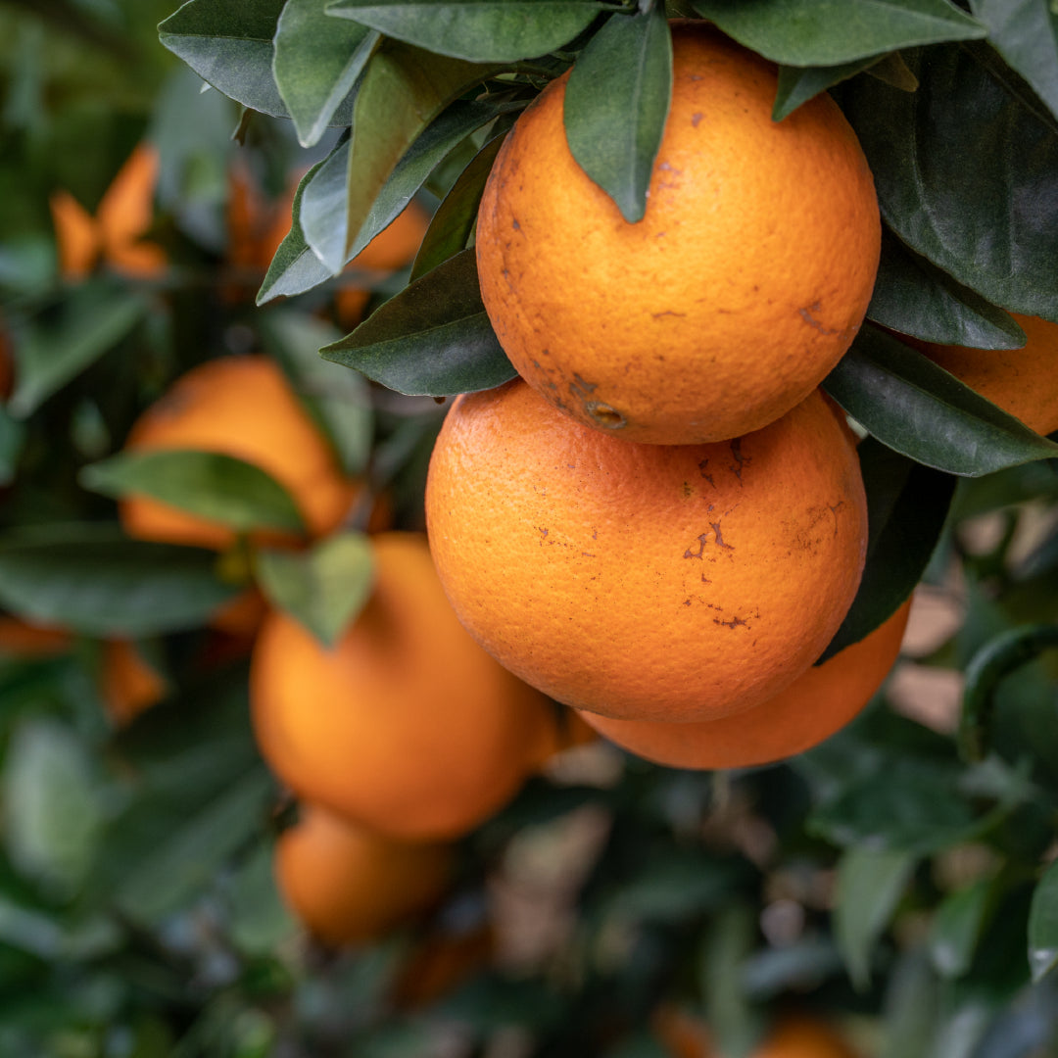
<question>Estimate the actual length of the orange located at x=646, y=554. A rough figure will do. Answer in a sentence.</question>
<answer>In real life, the orange located at x=646, y=554 is about 8 centimeters long.</answer>
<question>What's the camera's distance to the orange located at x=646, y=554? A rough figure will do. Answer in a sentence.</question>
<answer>The orange located at x=646, y=554 appears at a camera distance of 32 centimeters.</answer>
